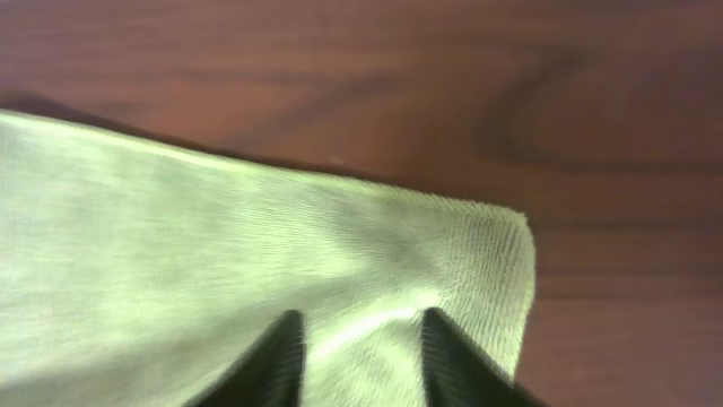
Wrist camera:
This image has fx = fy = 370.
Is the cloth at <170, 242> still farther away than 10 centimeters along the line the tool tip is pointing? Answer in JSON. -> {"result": false}
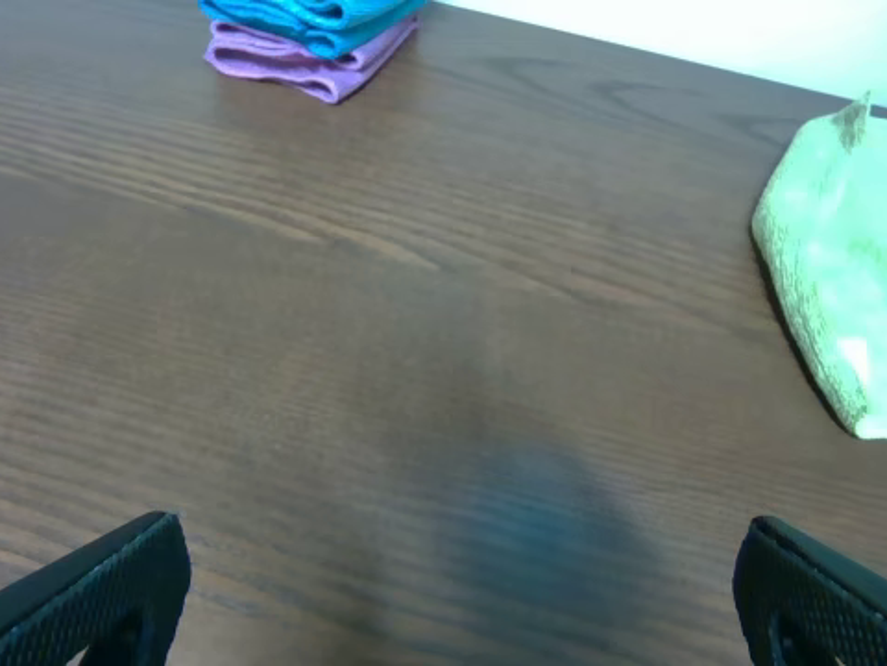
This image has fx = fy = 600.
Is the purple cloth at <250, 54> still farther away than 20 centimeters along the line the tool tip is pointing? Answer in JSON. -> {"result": true}
